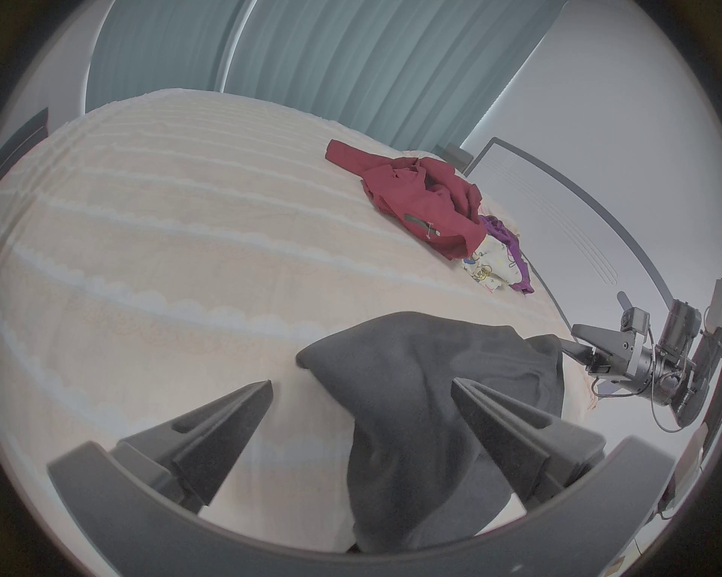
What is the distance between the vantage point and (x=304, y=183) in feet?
0.853

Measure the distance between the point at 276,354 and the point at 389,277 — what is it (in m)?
0.139

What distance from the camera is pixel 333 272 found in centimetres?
17.7

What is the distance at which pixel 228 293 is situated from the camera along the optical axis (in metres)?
0.121

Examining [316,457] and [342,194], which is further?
[342,194]

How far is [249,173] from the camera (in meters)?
0.219

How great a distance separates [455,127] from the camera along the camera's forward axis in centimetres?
117.8

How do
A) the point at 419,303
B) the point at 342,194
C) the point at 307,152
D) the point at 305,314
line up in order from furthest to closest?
the point at 307,152, the point at 342,194, the point at 419,303, the point at 305,314

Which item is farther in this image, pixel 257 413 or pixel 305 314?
pixel 305 314

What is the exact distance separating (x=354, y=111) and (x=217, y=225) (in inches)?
56.81

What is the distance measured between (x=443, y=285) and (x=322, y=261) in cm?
16.8

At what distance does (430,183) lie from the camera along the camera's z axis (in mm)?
349

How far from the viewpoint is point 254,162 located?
242 mm

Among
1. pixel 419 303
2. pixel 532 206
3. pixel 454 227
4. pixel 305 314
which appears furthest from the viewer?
pixel 532 206

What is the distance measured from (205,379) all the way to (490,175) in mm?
1453

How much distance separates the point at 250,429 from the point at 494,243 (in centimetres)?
42.5

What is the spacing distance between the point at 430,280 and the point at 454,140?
1.732 meters

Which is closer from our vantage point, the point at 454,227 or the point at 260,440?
the point at 260,440

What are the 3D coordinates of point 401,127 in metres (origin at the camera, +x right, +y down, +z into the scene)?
(0.306, -1.193, 1.166)

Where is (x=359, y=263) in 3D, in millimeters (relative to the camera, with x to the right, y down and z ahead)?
(-1, -26, 201)

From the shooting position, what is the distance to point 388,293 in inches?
7.62

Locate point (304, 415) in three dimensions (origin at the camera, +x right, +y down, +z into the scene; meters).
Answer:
(-0.033, 0.075, 0.099)

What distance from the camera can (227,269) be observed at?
0.131 m
